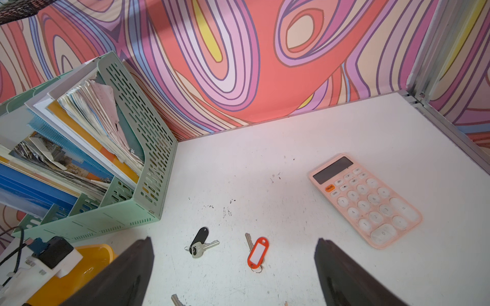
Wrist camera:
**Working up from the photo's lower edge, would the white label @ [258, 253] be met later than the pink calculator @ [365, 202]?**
no

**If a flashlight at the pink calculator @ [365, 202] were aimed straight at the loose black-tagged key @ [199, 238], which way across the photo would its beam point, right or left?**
left

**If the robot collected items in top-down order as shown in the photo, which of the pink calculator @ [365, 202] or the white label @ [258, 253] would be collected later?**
the white label

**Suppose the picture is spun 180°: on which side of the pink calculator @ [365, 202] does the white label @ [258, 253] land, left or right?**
right

